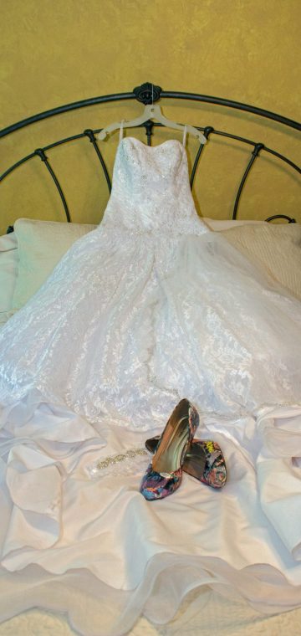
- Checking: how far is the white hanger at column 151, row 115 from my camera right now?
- Approx. 276 cm.
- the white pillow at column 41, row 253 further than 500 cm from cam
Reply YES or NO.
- NO.
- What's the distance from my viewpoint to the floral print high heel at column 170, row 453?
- Approx. 188 cm.
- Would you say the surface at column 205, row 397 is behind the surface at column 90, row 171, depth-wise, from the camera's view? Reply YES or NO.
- NO.
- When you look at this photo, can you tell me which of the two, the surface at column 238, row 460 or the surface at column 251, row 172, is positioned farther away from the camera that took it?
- The surface at column 251, row 172.
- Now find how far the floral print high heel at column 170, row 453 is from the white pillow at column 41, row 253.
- Approx. 103 cm.
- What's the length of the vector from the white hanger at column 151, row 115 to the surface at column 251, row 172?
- Approx. 49 cm.
